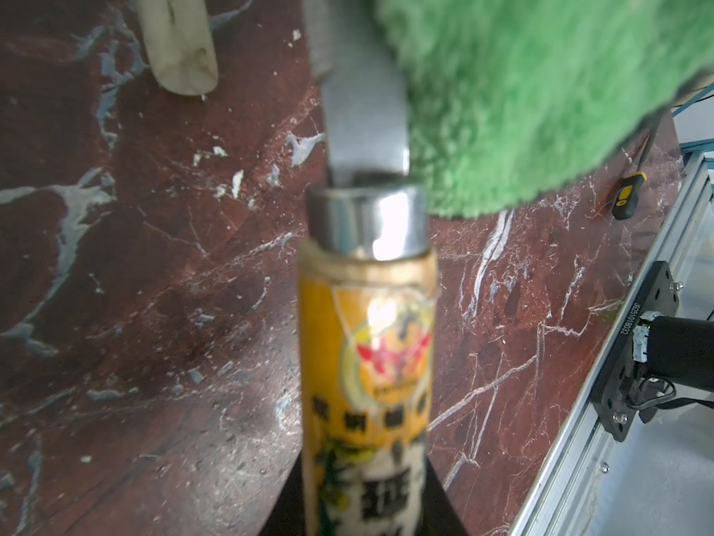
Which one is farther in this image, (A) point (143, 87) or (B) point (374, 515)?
(A) point (143, 87)

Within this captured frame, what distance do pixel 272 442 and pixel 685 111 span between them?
651 mm

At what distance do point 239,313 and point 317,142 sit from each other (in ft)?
0.297

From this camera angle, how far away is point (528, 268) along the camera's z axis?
0.246m

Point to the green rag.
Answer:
(537, 92)

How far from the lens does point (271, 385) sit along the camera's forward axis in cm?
15.0

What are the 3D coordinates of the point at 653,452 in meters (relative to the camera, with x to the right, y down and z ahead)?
(0.357, 0.207, 0.355)

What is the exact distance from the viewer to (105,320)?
11.9 centimetres

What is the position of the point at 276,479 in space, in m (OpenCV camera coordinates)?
(-0.040, 0.099, 0.151)

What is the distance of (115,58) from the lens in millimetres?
119

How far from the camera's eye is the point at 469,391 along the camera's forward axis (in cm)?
21.5

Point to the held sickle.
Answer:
(367, 324)

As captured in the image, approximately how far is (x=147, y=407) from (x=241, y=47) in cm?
15.5

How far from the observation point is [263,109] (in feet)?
0.478

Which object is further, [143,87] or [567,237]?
[567,237]

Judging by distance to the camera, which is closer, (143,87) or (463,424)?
(143,87)

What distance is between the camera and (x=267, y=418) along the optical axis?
5.85 inches

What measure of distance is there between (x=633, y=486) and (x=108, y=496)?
0.483 meters

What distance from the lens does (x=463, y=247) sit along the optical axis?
0.689 ft
